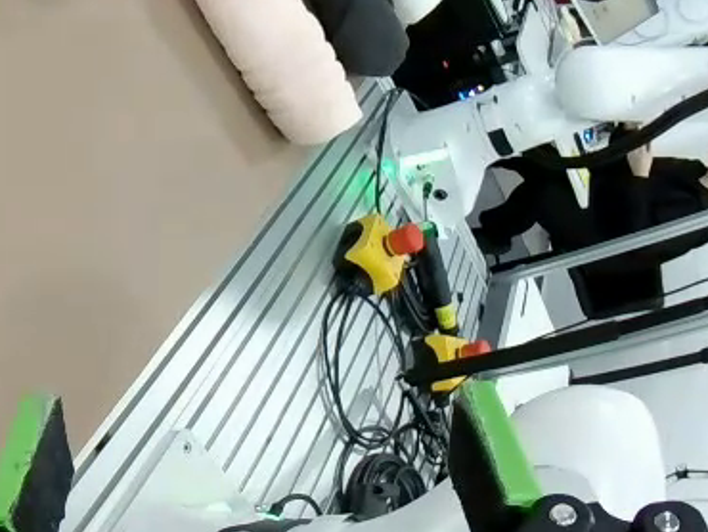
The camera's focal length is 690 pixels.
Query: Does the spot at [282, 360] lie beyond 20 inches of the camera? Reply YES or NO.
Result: YES.
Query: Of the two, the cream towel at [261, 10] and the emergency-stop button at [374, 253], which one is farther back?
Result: The emergency-stop button.
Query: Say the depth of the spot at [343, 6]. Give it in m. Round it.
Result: Approx. 0.66 metres.
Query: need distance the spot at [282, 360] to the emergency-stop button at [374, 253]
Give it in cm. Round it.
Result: Approx. 20 centimetres.
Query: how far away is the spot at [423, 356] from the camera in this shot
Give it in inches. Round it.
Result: Approx. 39 inches.
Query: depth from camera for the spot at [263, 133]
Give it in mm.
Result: Approx. 564 millimetres.
